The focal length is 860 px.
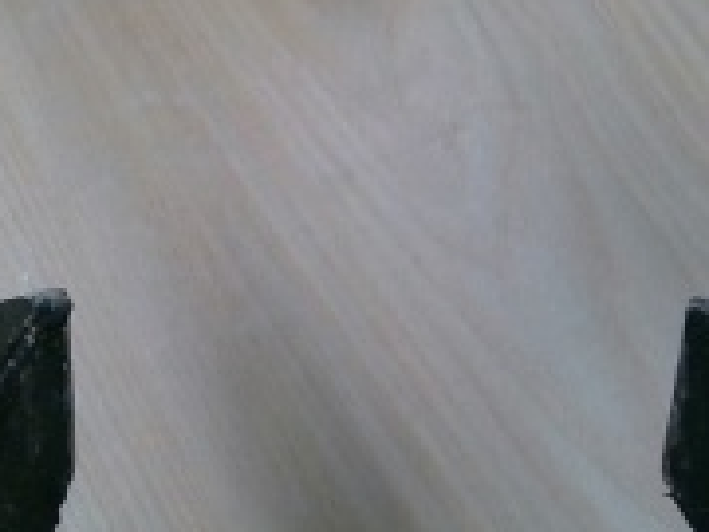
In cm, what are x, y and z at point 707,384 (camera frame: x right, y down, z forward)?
(3.7, 1.3, 9.4)

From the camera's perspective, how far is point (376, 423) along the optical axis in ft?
0.53

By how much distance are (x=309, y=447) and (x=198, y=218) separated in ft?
0.16

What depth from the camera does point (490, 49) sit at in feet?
0.59

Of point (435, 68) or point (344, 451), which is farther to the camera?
point (435, 68)

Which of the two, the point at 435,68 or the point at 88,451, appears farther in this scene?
the point at 435,68

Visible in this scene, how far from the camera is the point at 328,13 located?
0.18 m

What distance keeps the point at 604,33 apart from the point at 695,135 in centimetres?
2.8

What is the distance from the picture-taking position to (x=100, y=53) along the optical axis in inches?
6.92

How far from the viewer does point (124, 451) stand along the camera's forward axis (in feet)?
0.51

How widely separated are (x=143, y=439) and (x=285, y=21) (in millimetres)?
90

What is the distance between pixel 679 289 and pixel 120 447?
0.11 meters

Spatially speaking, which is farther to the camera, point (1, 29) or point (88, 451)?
point (1, 29)

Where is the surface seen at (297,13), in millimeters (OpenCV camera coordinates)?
(-12, -53, 181)

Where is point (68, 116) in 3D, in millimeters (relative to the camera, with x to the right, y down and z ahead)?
(-59, -31, 172)

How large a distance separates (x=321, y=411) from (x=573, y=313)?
0.172 feet

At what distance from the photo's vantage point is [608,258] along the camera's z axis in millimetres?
172

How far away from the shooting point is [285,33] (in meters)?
0.18

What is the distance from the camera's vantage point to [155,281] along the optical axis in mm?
164

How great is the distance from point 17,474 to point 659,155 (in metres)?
0.14

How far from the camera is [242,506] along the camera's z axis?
155mm
